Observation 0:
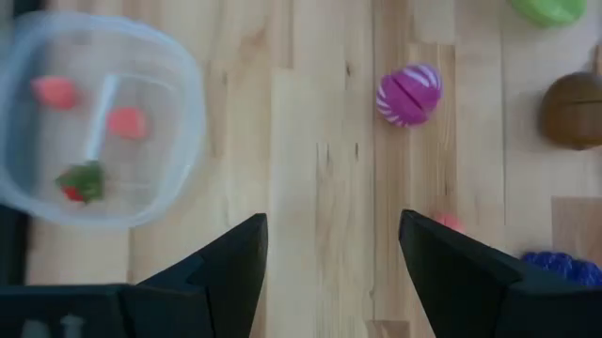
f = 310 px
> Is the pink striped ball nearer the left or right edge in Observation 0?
Right.
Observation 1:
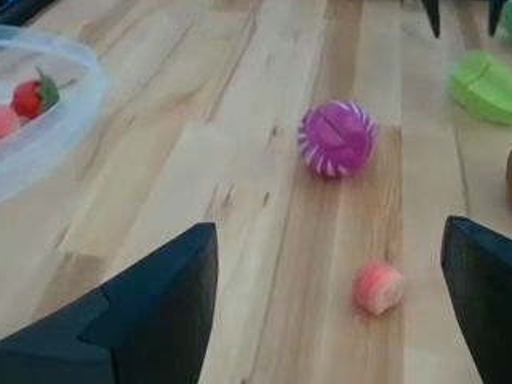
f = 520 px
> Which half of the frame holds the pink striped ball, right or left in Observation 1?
Right.
